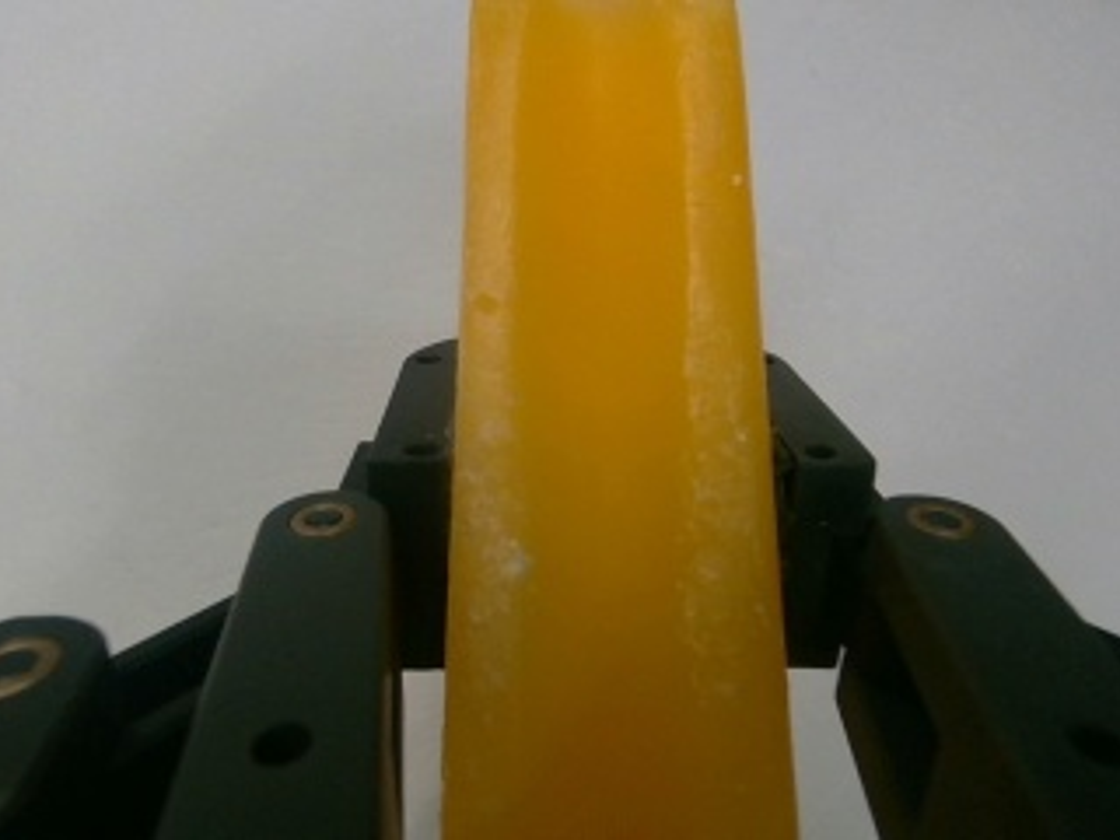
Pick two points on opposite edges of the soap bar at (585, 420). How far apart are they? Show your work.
Physical size: about 3.2 cm
Endpoints: (456, 420), (764, 420)
Apparent size = 764 - 456 = 308 px
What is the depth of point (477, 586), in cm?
7.3
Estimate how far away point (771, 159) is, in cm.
19.0
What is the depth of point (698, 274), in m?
0.08
